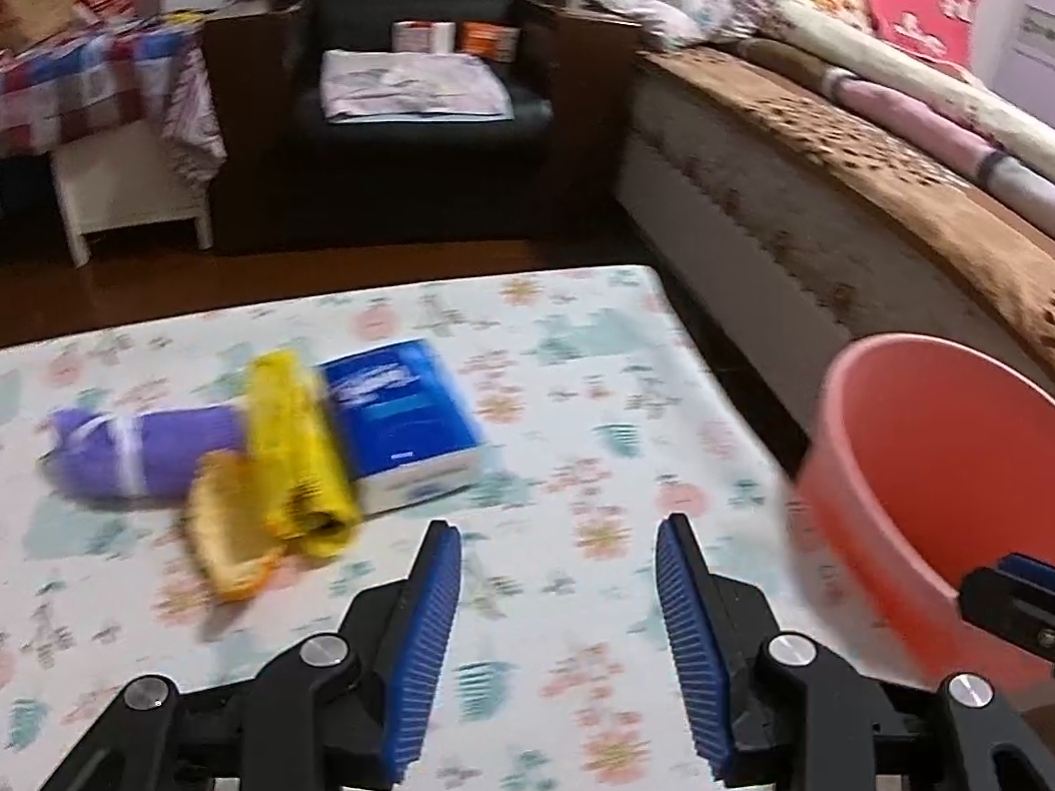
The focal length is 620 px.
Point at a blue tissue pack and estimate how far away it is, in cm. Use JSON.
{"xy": [411, 424], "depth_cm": 24.4}
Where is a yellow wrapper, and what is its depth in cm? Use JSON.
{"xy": [301, 459], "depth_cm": 22.4}
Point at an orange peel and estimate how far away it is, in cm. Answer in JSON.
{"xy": [231, 539], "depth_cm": 20.9}
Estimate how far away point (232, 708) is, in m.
0.065
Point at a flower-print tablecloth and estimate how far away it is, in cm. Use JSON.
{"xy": [557, 358], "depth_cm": 32.9}
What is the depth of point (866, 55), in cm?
98.7
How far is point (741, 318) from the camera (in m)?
1.021
